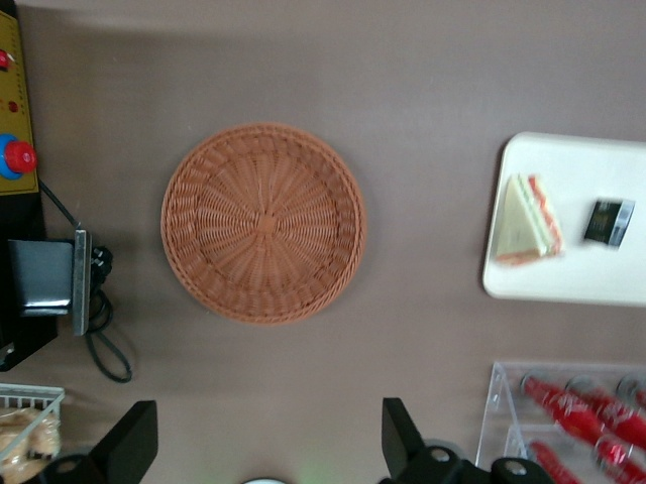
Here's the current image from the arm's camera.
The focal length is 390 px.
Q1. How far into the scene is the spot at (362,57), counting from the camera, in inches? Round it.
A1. 23 inches.

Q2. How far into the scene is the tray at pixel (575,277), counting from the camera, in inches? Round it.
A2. 26 inches.

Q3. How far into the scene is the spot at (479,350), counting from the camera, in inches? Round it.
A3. 27 inches.

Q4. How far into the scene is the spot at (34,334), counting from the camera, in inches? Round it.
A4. 23 inches.

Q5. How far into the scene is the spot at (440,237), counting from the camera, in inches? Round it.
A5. 25 inches.

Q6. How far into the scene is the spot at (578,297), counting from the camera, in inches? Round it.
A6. 27 inches.

